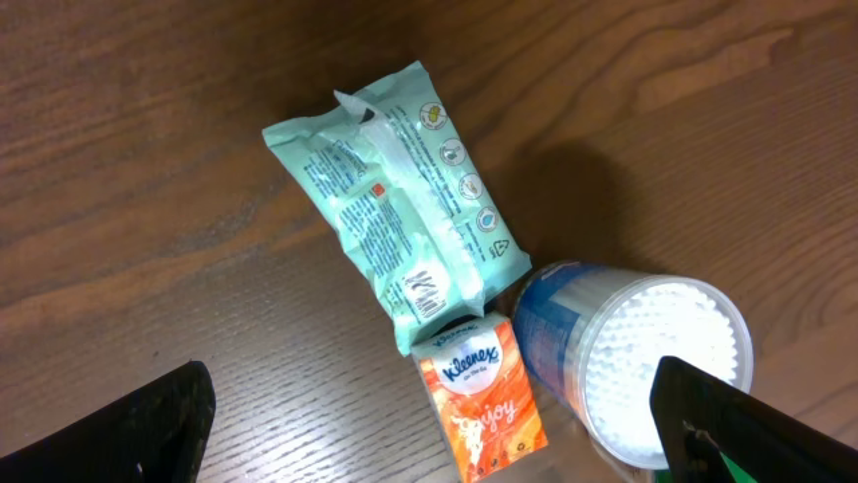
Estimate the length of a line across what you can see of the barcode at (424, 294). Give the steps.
Actual size ~ 2.4 cm
Edge pixels: (411, 274), (436, 312)
Size in the image = sqrt((436 - 411)**2 + (312 - 274)**2) = 45 px
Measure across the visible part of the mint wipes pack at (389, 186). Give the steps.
Actual size ~ 12.5 cm
Edge pixels: (338, 92), (461, 315)
Size in the image = sqrt((461 - 338)**2 + (315 - 92)**2) = 255 px
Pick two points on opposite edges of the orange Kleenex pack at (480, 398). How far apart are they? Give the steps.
Actual size ~ 5.0 cm
Edge pixels: (437, 415), (527, 380)
Size in the image = sqrt((527 - 437)**2 + (415 - 380)**2) = 97 px
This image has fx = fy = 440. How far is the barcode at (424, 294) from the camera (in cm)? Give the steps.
Distance = focal length * actual size / size in the image = 440 * 2.4 / 45 = 23.5 cm
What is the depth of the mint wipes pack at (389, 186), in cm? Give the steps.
Distance = focal length * actual size / size in the image = 440 * 12.5 / 255 = 21.6 cm
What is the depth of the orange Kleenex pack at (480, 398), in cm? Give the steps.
Distance = focal length * actual size / size in the image = 440 * 5.0 / 97 = 22.7 cm
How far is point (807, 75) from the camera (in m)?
0.276
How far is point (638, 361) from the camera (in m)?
0.178
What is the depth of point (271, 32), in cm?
21.3
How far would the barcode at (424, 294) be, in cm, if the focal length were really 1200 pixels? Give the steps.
Distance = focal length * actual size / size in the image = 1200 * 2.4 / 45 = 64.0 cm
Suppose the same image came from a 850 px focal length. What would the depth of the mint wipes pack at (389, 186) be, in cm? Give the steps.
Distance = focal length * actual size / size in the image = 850 * 12.5 / 255 = 41.7 cm
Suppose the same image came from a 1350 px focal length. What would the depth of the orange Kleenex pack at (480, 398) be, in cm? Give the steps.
Distance = focal length * actual size / size in the image = 1350 * 5.0 / 97 = 69.6 cm
